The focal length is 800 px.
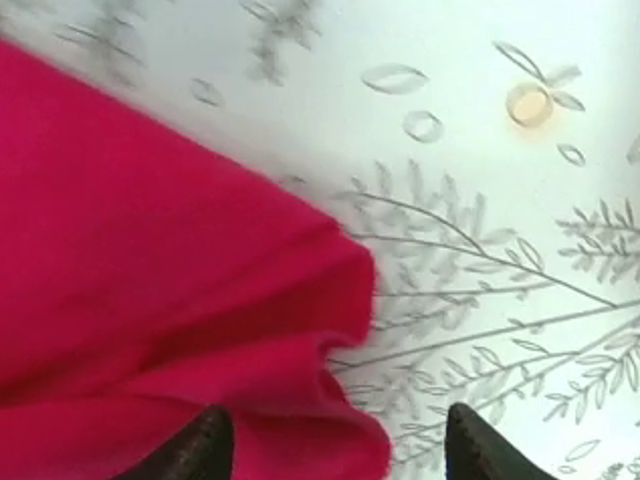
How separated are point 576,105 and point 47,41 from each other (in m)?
0.104

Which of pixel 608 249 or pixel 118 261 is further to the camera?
pixel 608 249

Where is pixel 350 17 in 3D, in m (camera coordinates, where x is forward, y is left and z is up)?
(0.156, -0.006, 0.042)

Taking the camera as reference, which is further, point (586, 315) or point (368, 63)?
point (586, 315)

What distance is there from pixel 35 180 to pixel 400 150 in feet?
0.232

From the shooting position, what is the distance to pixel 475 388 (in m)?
0.182

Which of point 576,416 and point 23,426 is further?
point 576,416

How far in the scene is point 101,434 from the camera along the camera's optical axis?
6.15 inches

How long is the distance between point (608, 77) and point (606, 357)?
6.4 centimetres

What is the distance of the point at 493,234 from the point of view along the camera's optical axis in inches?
6.75

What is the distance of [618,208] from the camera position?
17.3cm

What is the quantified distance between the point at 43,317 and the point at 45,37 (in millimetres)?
52

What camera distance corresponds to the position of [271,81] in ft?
0.516

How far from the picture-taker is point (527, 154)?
167 mm

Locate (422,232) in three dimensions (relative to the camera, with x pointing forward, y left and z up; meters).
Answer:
(0.170, -0.022, 0.001)

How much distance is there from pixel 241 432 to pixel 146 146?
0.193ft

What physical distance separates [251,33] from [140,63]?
0.022 meters

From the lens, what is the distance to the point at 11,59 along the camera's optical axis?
0.482ft

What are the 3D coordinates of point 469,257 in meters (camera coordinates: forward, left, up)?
(0.172, -0.033, -0.004)

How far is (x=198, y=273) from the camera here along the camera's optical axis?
0.156 meters

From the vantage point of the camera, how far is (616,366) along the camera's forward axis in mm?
185
